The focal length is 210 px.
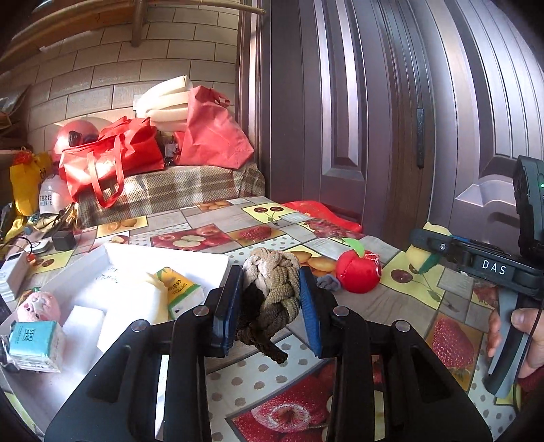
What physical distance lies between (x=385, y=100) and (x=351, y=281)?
1.886ft

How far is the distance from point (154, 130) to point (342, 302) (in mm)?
814

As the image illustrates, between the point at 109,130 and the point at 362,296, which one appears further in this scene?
the point at 109,130

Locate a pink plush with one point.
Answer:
(39, 306)

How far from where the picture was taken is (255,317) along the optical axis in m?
0.103

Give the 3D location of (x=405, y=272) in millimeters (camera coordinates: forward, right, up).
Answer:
(285, 223, -81)

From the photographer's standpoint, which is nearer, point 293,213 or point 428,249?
point 428,249

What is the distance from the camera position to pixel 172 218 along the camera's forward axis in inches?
20.79

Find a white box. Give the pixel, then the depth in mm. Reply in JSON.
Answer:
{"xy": [170, 258], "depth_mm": 282}

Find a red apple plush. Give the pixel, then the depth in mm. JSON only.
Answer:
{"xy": [359, 274], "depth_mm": 244}

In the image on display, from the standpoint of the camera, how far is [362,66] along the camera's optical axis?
0.536 metres

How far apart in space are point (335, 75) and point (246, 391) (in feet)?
3.050

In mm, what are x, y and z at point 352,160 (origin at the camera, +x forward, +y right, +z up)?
(693, 301, 223)

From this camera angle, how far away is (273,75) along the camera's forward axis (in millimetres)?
712

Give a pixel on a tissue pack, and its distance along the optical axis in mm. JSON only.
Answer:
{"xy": [179, 289], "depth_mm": 217}

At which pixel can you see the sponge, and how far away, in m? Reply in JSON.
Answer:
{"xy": [420, 255], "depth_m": 0.155}

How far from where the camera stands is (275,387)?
0.137 meters

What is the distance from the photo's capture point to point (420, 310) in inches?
7.88

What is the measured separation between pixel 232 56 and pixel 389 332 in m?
1.338

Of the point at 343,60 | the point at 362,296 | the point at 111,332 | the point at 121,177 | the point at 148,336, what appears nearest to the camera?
the point at 148,336

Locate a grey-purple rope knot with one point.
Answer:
(328,282)

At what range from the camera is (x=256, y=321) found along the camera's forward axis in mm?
101

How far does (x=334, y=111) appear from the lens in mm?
708
